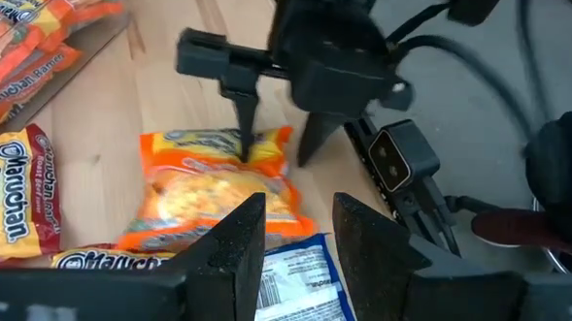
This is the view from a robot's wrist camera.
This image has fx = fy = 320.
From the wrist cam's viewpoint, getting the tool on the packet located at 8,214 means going down.
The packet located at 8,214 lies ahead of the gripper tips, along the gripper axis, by twelve centimetres.
